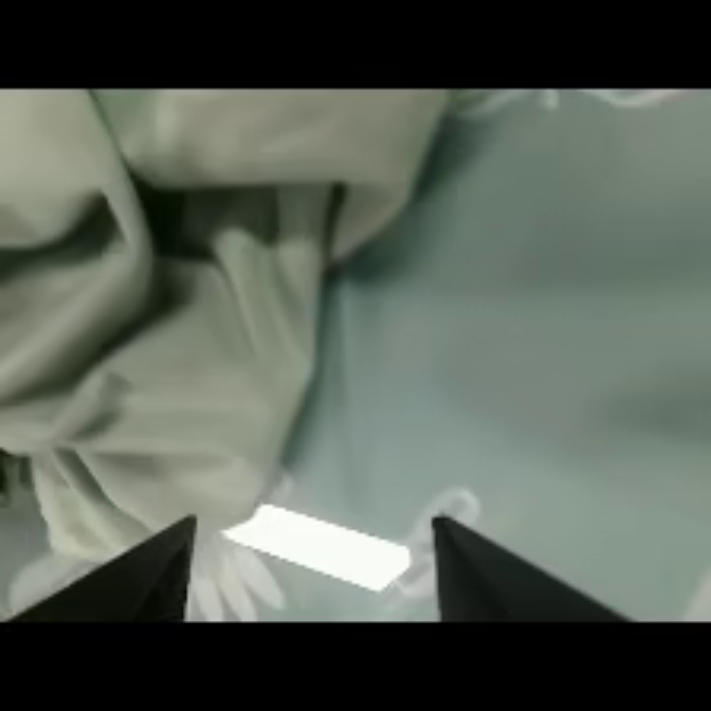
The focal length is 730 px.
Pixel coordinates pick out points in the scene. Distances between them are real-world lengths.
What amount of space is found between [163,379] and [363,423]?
0.227 feet

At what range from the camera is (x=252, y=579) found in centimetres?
26.3

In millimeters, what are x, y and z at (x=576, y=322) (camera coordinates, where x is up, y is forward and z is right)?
(16, 155, 57)

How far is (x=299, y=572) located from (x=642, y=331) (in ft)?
0.464

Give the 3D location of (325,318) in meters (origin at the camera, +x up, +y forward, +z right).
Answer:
(0.021, 0.204, 0.005)

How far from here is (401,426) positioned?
20.1 cm

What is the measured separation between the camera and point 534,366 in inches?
6.51

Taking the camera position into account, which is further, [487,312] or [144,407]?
[144,407]

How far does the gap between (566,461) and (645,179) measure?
6.3cm

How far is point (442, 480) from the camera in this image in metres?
0.197

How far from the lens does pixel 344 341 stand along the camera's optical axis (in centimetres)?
20.3

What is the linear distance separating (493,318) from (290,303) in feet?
0.193

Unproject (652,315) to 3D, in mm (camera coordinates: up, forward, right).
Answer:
(16, 145, 68)

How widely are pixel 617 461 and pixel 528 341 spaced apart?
3.2cm

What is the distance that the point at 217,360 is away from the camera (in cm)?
22.4

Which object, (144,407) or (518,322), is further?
(144,407)

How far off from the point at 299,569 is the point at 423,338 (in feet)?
0.327

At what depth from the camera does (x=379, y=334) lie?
19.5cm

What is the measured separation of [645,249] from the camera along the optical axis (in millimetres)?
143

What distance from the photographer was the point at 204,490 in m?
0.251
